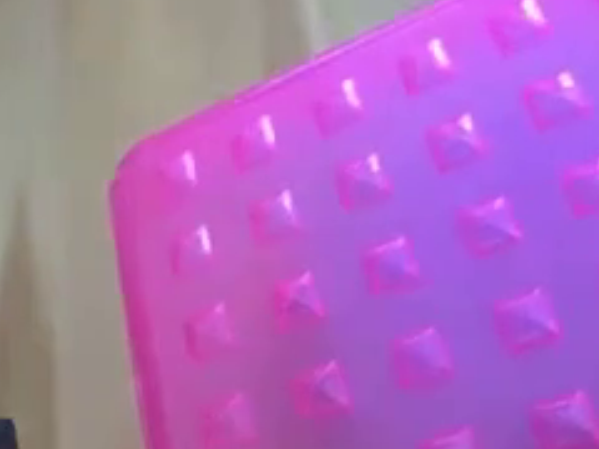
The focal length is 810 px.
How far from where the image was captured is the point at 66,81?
0.277 metres

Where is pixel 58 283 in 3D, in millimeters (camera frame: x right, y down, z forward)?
(-73, 18, 242)

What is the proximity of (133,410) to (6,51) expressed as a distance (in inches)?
5.98

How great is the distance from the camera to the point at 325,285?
14.6 cm

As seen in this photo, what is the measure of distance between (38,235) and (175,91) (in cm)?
6.2

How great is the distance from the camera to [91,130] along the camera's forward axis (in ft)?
0.862

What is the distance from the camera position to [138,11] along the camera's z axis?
0.910 ft

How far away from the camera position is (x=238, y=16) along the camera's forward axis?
260 millimetres

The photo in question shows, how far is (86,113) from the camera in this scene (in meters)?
0.267

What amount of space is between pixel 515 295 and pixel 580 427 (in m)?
0.024

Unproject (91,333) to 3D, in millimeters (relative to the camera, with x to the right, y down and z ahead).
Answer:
(-61, 31, 230)

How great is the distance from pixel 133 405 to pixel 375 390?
0.331 ft

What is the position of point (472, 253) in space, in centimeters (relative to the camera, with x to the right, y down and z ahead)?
(2.9, 0.5, 13.9)

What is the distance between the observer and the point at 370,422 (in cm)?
13.3

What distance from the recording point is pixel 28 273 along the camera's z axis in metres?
0.247

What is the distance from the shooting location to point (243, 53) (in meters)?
0.253

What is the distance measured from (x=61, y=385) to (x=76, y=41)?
12.3 centimetres
